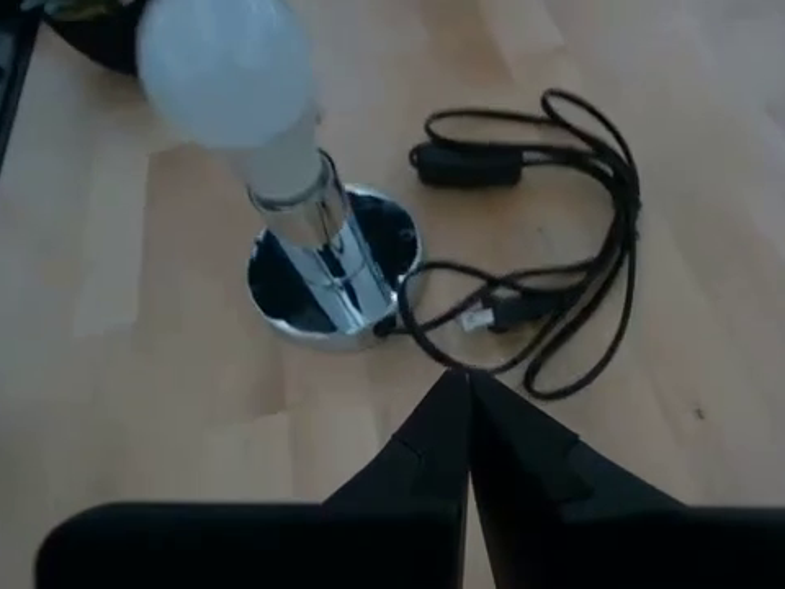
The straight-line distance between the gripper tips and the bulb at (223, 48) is 13.4 cm.
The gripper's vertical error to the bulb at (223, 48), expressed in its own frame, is 7.1 cm up.
